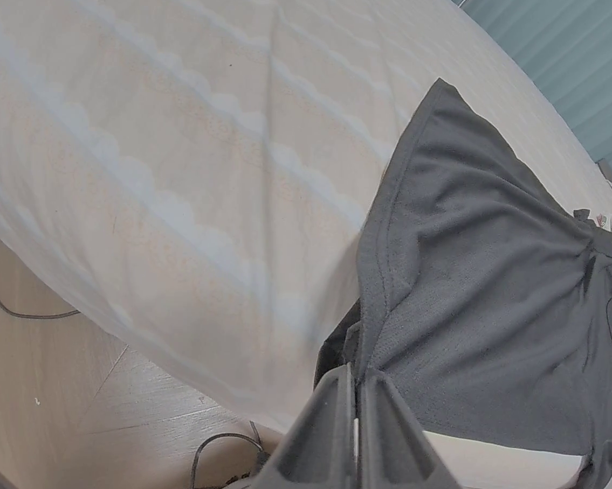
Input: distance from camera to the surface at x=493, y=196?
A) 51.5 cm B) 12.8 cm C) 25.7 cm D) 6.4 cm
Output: C) 25.7 cm
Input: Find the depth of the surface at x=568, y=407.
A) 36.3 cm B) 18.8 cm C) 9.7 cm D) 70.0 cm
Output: B) 18.8 cm
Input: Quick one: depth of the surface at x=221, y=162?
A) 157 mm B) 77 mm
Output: A) 157 mm
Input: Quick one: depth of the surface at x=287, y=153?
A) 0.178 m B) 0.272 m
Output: A) 0.178 m
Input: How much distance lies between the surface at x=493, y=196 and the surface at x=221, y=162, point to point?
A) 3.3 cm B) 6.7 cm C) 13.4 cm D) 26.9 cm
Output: D) 26.9 cm
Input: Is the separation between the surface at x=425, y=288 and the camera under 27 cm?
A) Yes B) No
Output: A) Yes
